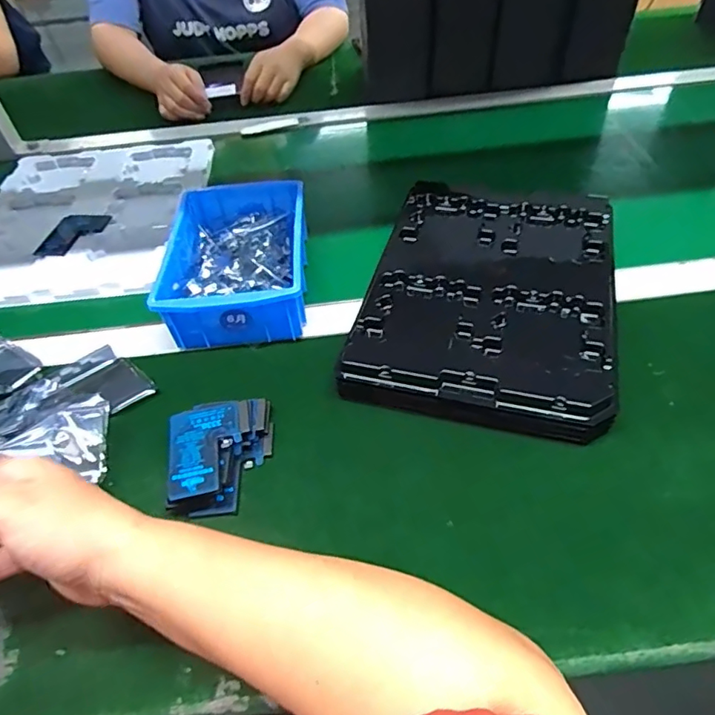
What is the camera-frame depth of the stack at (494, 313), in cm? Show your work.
Opposite edges: (337, 361), (618, 361)
Physical span across the view ≈ 26.4 cm
Span in the image = 618 - 337 = 281 px
Focal length ≈ 530 px
Distance from the camera = focal length · physical span / span in the image = 530 · 26.4 / 281 = 49.8 cm
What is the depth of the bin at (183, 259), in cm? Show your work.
Opposite edges: (226, 185), (226, 346)
Physical span across the view ≈ 16.3 cm
Span in the image = 346 - 185 = 161 px
Distance from the camera = focal length · physical span / span in the image = 530 · 16.3 / 161 = 53.7 cm
